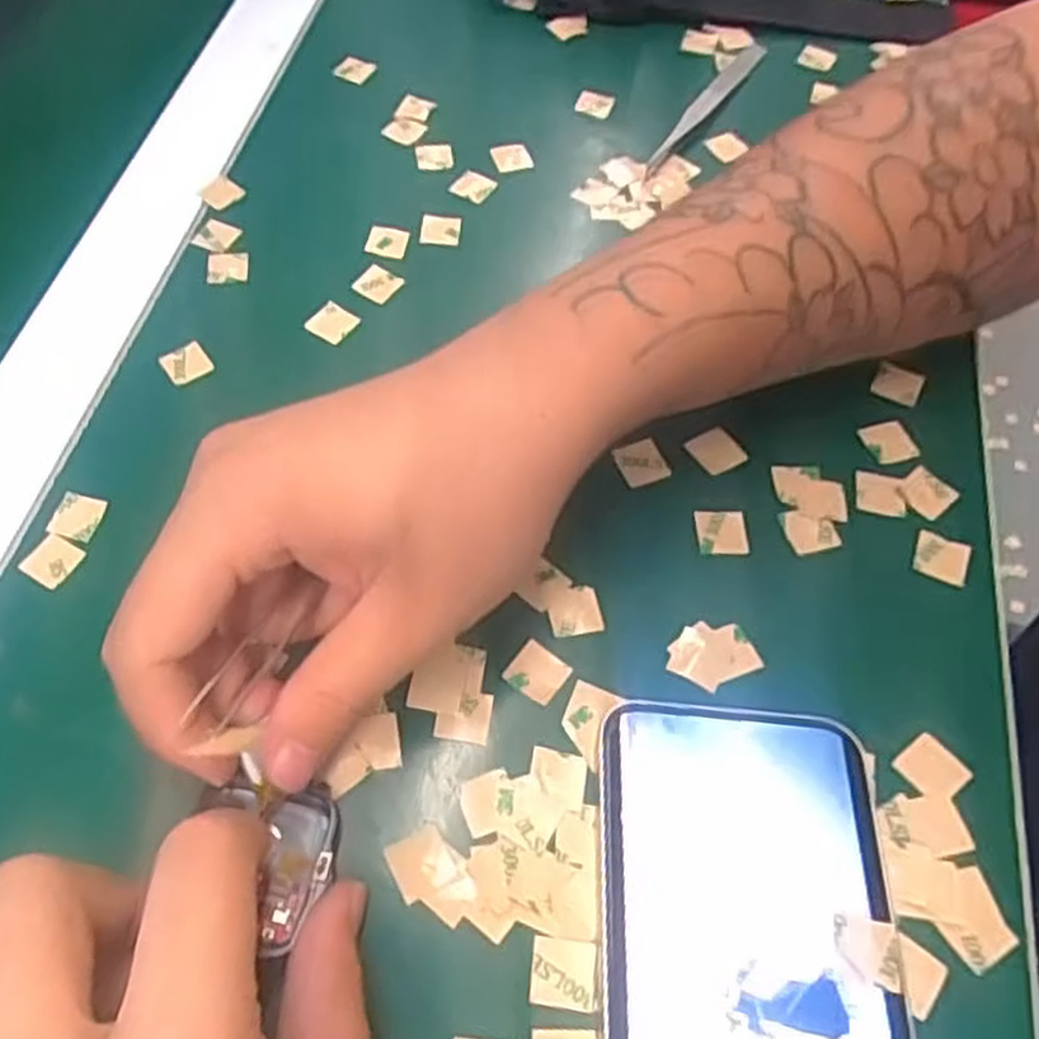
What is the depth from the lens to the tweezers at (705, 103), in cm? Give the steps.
Edges: (762, 45), (644, 172)
Physical size parallel to the image plane ≈ 7.5 cm
Size in pixels = √((762 - 644)² + (172 - 45)²) = 173 px
Focal length ≈ 900 px
Depth = focal length × physical size / size in pixels = 900 × 7.5 / 173 = 39.0 cm
